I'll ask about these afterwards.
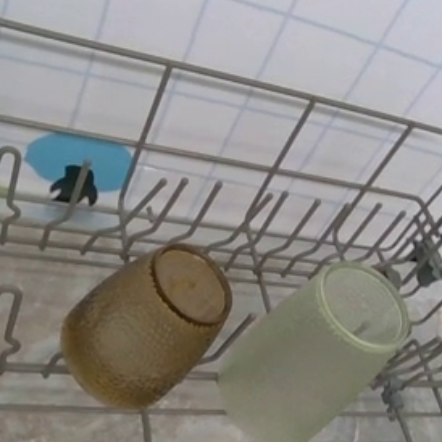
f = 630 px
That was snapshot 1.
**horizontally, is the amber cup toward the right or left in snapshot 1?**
left

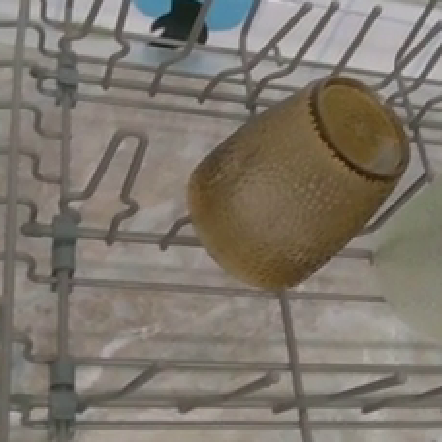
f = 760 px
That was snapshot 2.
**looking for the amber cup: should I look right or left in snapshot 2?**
right

